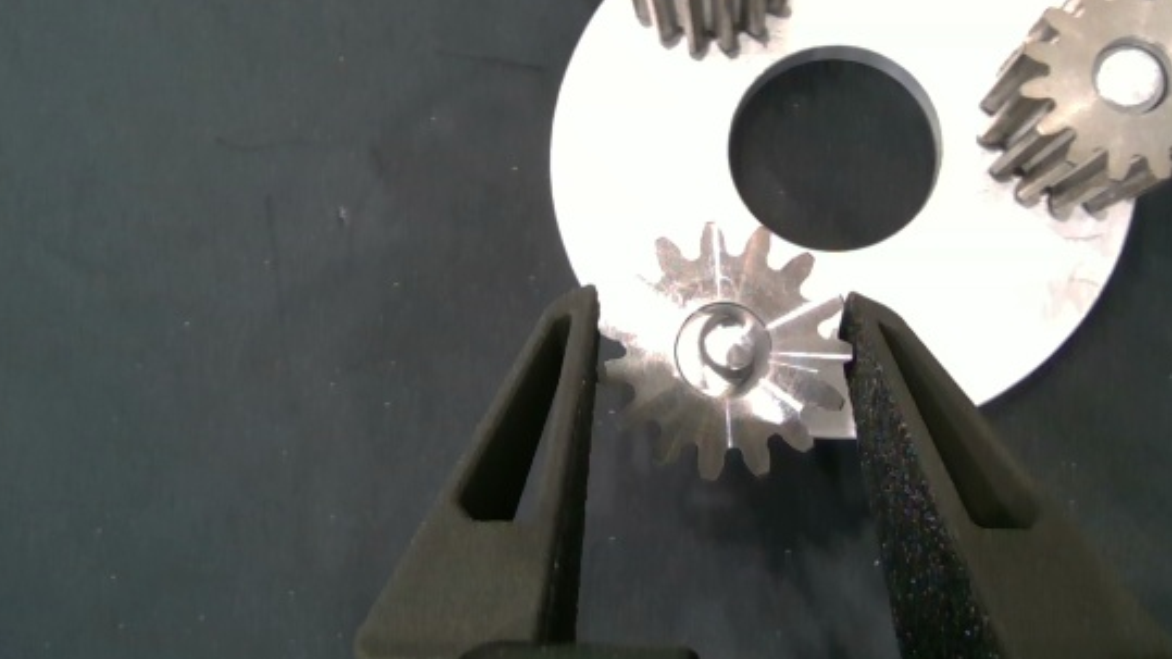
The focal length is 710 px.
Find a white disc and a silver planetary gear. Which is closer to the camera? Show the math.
White disc: pixel (992, 272), depth: about 17.0 cm
Silver planetary gear: pixel (1103, 103), depth: about 14.1 cm
Depths: 14.1 < 17.0
Closer: silver planetary gear
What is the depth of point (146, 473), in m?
0.188
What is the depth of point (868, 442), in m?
0.107
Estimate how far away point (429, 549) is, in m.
0.073
